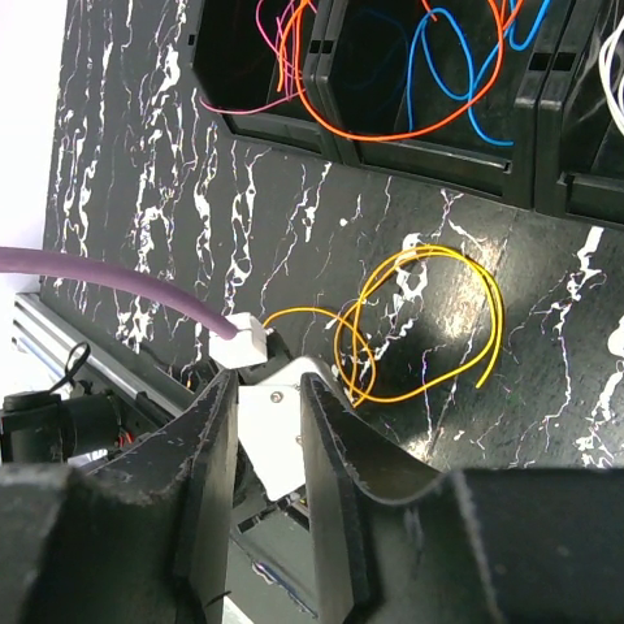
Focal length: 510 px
<question>Advance the TCP 170 millimetres along its approach direction: would it remain short of the black divided tray near (594,178)? Return JSON.</question>
<answer>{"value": false}</answer>
<question>In this wrist-cam shot, is the black divided tray near (594,178) on the left or the right side of the fingers? Return JSON.</question>
<answer>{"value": "right"}</answer>
